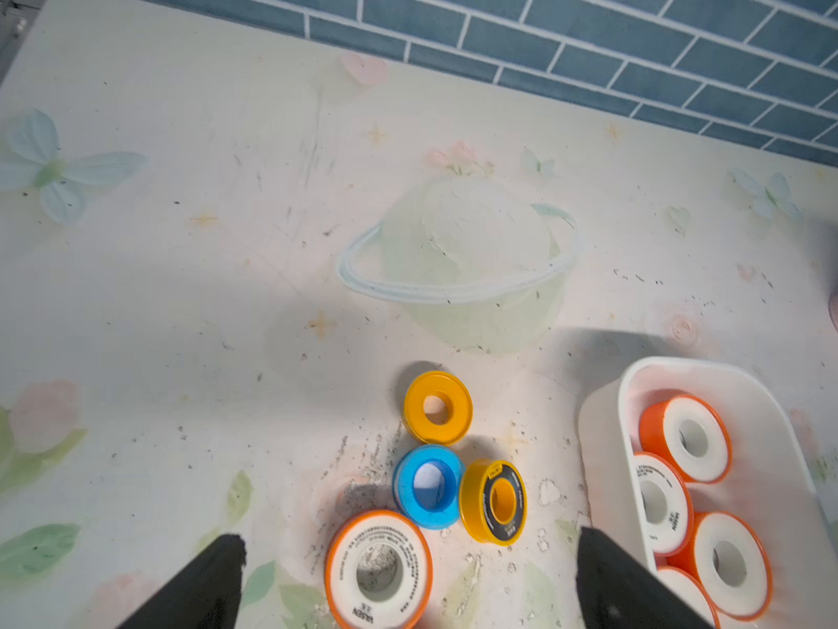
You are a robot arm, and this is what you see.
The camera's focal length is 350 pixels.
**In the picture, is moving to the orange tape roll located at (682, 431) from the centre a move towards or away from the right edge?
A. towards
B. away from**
A.

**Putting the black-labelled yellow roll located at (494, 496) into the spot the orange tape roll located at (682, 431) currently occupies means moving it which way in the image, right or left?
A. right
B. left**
A.

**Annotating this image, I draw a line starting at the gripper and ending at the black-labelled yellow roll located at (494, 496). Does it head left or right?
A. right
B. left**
A.

